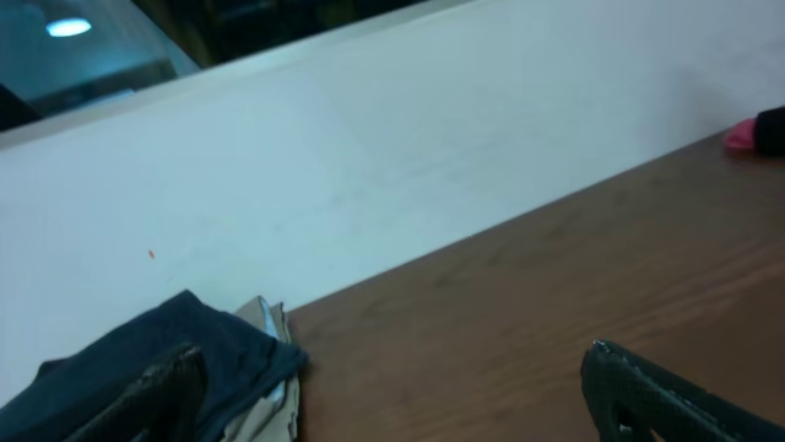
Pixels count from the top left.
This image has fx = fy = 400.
Question: Need to align with the khaki garment @ <274, 416>: what's my horizontal and vertical correction (millimeters)?
Answer: 118mm to the left, 269mm down.

Question: If we only count the gripper's forward direction, how far is the khaki garment @ <274, 416> from the fingertips (millimeters)?
Answer: 192mm.

Question: How much left-right adjustment before the fingers are lined up with the black garment @ <252, 361> (millimeters)?
Answer: 160mm to the left.

Question: Forward gap along the gripper's pointing direction between gripper tips and the black garment @ <252, 361> (millimeters)?
Answer: 258mm.

